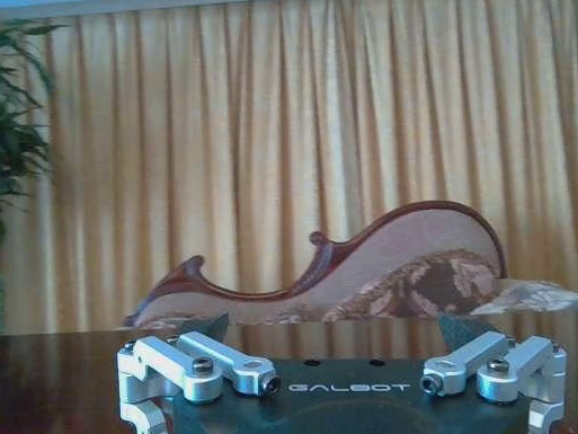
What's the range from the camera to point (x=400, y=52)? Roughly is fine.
2.5 meters

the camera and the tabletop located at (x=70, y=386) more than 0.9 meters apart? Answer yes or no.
No

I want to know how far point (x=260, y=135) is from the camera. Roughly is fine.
2.6 meters

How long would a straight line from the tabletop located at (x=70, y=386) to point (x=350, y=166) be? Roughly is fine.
2.1 meters

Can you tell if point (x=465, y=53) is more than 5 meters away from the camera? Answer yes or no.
No

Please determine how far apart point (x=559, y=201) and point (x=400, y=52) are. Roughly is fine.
1.2 meters

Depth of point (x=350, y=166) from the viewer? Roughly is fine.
2.5 meters

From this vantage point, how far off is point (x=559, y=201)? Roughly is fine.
2.4 meters

